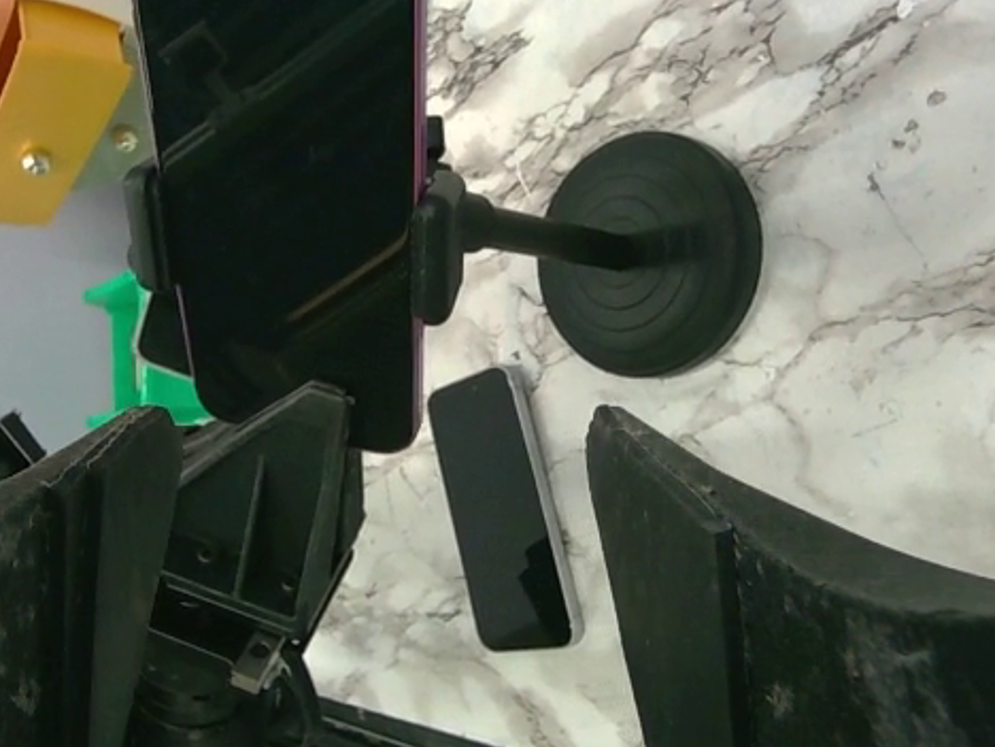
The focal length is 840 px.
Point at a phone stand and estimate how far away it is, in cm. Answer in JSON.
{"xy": [647, 243], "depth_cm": 36.6}
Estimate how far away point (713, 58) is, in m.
0.365
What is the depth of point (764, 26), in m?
0.347
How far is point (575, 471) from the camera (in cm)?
41.7
